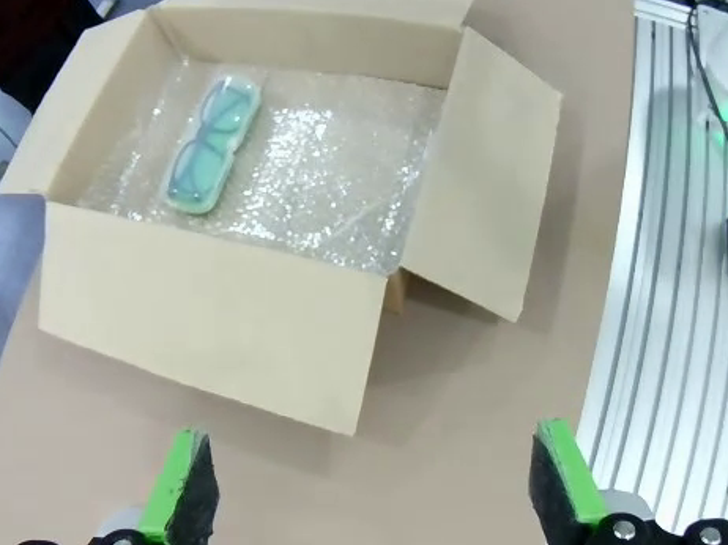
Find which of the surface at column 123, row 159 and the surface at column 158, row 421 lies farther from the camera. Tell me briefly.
That's the surface at column 123, row 159.
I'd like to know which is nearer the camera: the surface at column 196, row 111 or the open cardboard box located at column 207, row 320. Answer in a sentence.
The open cardboard box located at column 207, row 320 is in front.
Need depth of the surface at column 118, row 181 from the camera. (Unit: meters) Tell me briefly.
Maybe 0.592 meters.
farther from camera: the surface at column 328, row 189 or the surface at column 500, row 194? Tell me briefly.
The surface at column 328, row 189 is more distant.
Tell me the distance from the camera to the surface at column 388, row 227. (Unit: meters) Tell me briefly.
About 0.537 meters.
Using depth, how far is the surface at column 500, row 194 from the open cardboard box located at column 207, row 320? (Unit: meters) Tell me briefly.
The distance is about 0.267 meters.
